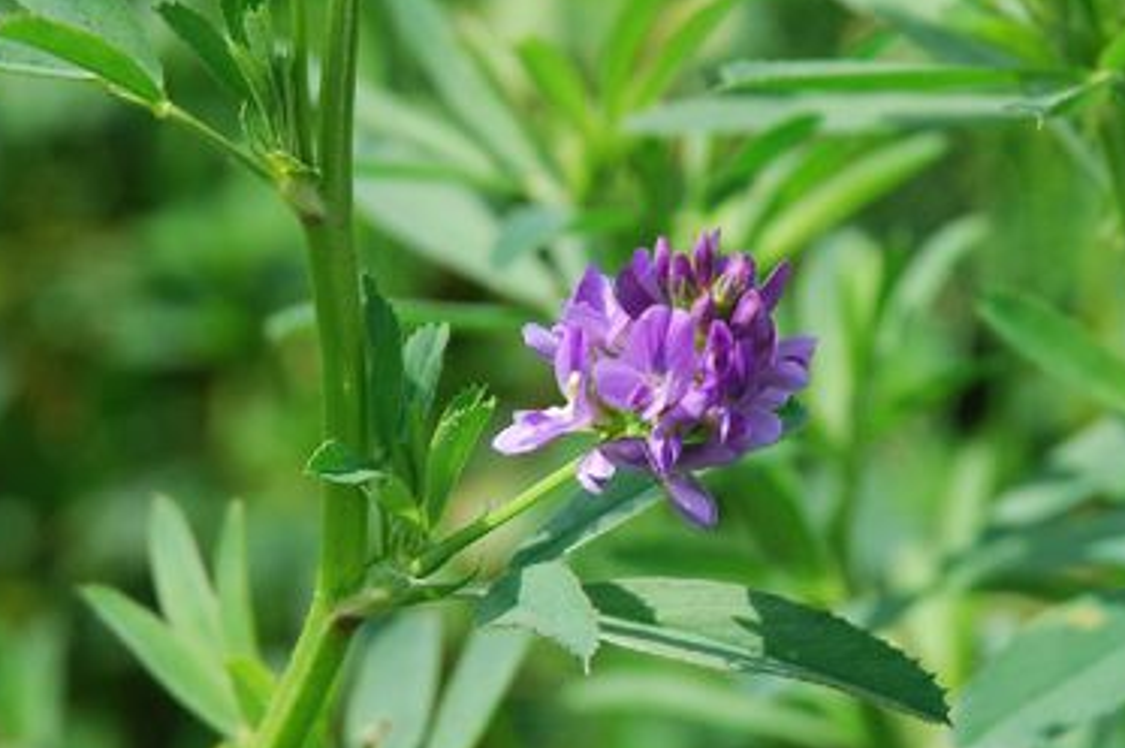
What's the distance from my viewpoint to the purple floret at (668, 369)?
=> 29.7 cm.
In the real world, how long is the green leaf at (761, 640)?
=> 2.8 cm.
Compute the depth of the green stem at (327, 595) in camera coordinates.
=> 30.4 cm.
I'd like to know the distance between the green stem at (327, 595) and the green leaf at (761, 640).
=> 3.5 cm.
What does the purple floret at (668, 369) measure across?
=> 2.6 cm.
